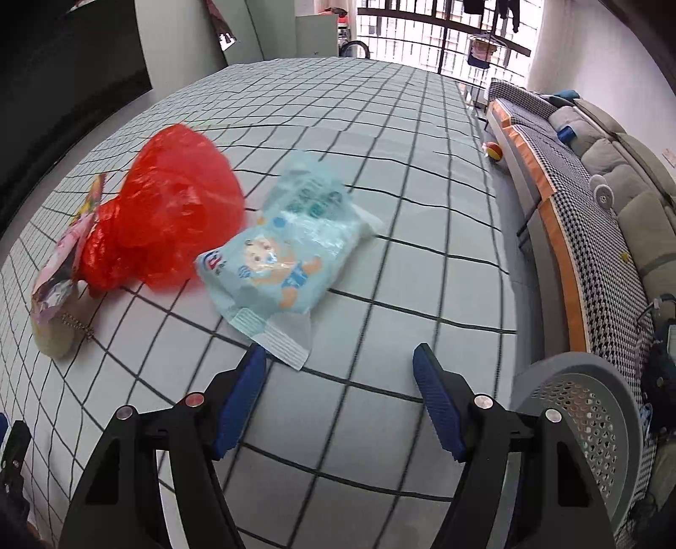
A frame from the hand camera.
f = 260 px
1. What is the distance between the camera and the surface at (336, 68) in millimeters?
479 millimetres or so.
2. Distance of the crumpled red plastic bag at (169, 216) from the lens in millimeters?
Roughly 110 millimetres.
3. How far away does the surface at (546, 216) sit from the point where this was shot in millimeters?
The camera is 789 millimetres from the surface at (546, 216).
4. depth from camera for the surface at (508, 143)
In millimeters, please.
Depth: 1297 millimetres.
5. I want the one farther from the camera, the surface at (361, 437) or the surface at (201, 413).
My answer is the surface at (361, 437).
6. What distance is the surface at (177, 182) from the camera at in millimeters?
Depth: 106 millimetres.
